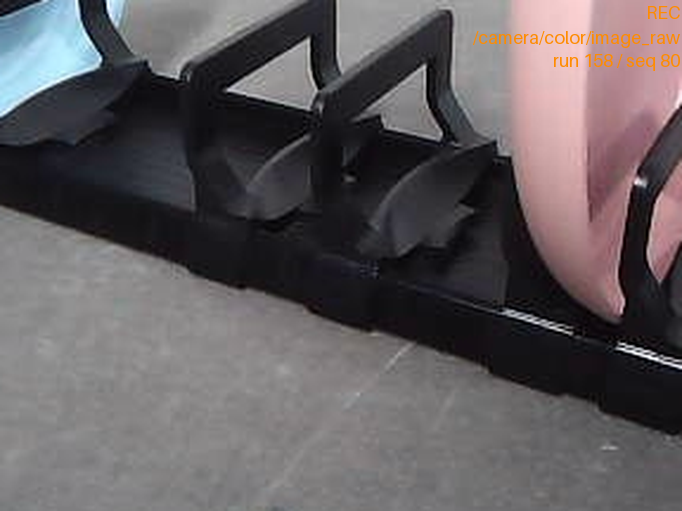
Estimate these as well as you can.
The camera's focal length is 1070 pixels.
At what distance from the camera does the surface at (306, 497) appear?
About 0.298 meters
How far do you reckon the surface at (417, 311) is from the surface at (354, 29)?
About 0.307 meters
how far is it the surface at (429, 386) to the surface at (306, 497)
About 0.065 meters
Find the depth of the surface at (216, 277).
About 0.391 meters
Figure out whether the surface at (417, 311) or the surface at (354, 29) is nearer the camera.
The surface at (417, 311)
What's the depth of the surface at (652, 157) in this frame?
About 0.321 meters
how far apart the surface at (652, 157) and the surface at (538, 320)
About 0.059 meters
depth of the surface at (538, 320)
About 0.337 meters
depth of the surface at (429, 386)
About 0.344 meters
